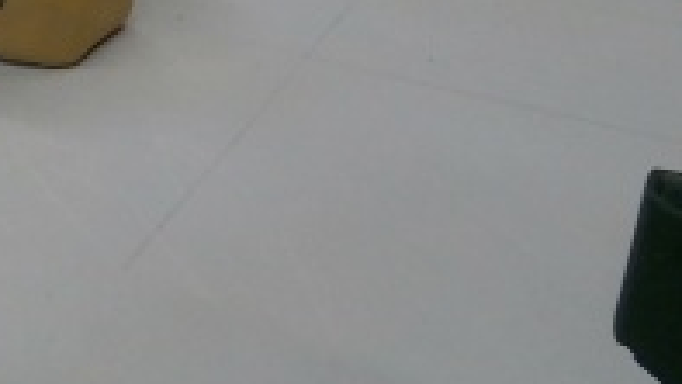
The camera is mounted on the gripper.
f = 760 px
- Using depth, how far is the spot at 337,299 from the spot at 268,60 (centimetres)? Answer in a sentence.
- A straight line from the spot at 337,299 to the spot at 268,60 would be 12.6 cm long.
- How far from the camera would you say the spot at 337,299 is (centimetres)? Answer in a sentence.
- The distance between the lens and the spot at 337,299 is 19.4 cm.
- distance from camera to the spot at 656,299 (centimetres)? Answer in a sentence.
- From the lens, the spot at 656,299 is about 9.5 cm away.
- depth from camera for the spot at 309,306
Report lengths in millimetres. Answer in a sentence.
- The spot at 309,306 appears at a camera distance of 192 mm.
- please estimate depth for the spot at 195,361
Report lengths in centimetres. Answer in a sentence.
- From the lens, the spot at 195,361 is about 17.2 cm away.
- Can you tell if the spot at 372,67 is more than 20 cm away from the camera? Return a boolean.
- True
